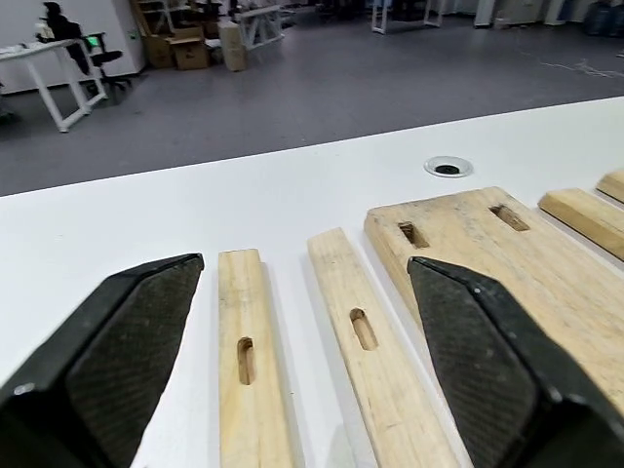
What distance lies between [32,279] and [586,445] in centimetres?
39.8

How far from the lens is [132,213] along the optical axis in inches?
14.15

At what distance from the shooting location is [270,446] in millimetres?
149

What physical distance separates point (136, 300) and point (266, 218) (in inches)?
10.69

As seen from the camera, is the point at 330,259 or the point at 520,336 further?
the point at 330,259

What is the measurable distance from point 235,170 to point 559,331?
0.392 meters

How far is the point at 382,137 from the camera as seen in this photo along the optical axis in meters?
0.469

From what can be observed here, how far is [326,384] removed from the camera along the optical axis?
0.627 feet

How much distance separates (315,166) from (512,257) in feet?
0.890

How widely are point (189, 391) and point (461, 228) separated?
0.813ft

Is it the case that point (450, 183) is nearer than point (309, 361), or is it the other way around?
point (309, 361)

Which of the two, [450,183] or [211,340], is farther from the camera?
[450,183]

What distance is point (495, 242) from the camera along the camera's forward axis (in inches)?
9.59

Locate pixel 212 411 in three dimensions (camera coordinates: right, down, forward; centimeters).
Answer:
(-6.3, 10.1, 18.4)

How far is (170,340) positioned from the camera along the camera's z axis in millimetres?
78

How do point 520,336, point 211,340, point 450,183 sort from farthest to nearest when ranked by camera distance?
point 450,183 → point 211,340 → point 520,336

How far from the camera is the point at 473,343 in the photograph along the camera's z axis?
0.062 metres

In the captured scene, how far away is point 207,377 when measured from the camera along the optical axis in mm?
200

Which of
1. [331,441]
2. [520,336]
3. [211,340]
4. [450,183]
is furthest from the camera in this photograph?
[450,183]

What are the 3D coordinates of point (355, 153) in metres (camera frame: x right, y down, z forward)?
(0.062, -0.143, 0.438)

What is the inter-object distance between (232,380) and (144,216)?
26.0 centimetres

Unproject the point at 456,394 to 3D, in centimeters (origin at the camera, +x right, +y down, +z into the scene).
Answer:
(3.3, 3.4, 6.9)

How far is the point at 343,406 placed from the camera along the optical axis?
181 millimetres
